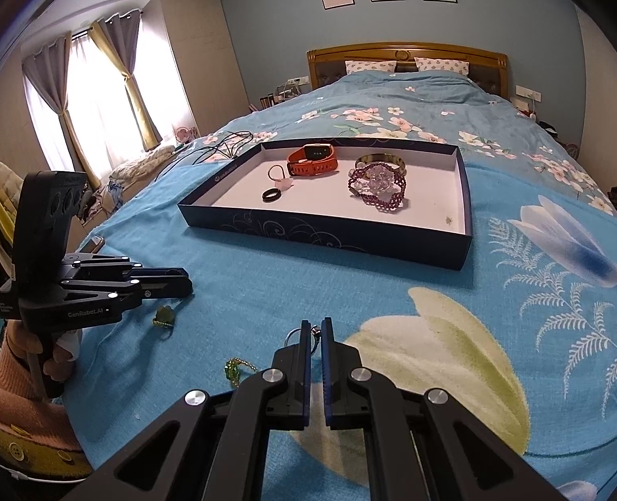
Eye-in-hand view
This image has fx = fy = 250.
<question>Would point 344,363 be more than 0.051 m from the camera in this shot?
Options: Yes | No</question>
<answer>Yes</answer>
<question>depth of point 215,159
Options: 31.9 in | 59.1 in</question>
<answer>31.9 in</answer>
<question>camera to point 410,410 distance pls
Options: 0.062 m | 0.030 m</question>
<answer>0.062 m</answer>
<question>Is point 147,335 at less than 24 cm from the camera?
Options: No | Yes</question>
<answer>Yes</answer>
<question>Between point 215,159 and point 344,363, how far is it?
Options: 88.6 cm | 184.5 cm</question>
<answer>88.6 cm</answer>
